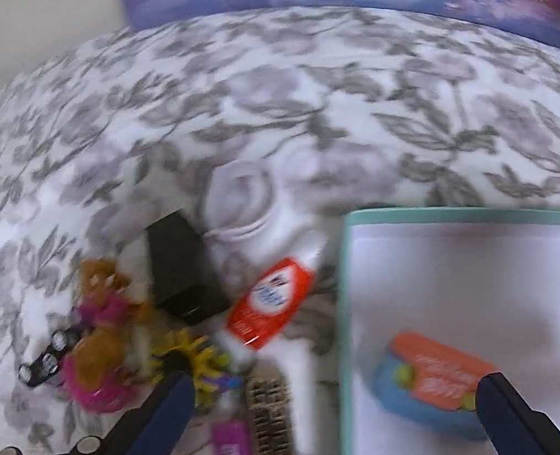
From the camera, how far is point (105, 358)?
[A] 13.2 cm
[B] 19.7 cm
A

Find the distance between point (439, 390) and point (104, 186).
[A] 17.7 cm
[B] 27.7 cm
B

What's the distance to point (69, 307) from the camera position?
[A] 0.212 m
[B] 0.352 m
A

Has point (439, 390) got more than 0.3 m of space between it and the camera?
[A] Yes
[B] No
B

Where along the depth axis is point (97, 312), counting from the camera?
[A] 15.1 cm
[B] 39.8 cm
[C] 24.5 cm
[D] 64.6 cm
A

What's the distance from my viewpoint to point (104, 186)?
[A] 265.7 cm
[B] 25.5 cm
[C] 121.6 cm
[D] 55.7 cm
B

